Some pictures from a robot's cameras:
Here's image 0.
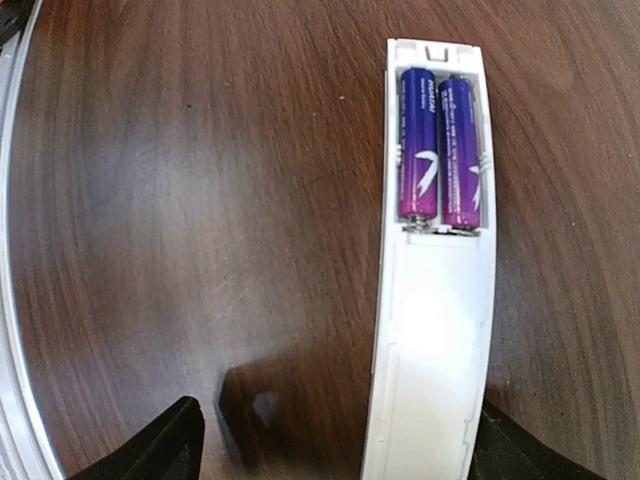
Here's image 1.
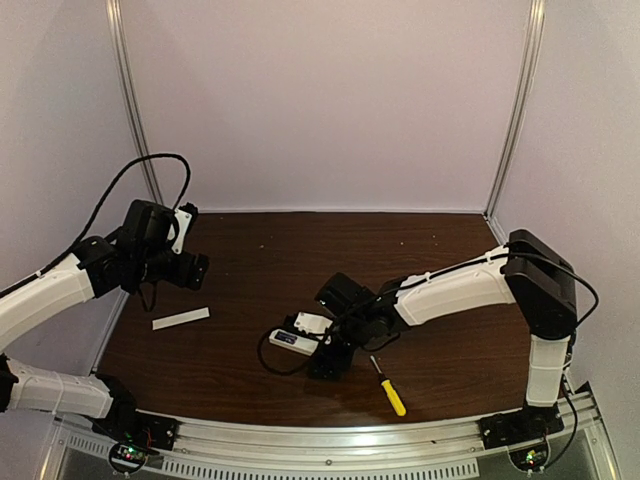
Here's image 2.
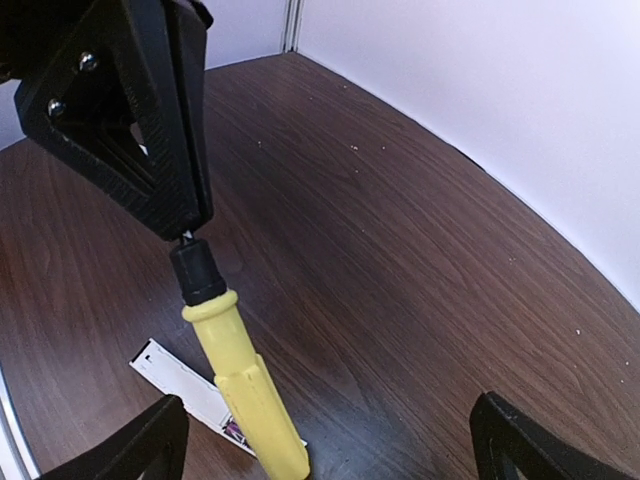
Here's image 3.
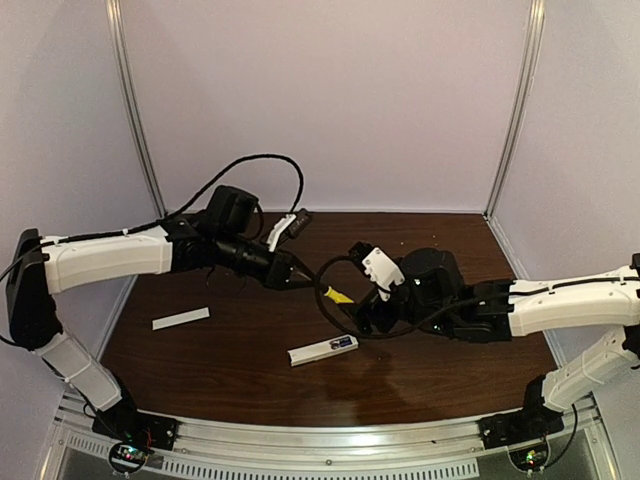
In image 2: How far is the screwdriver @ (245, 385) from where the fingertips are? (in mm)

The fingertips are 29 mm from the screwdriver @ (245, 385).

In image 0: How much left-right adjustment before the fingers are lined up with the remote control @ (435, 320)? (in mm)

About 25 mm to the right, I think.

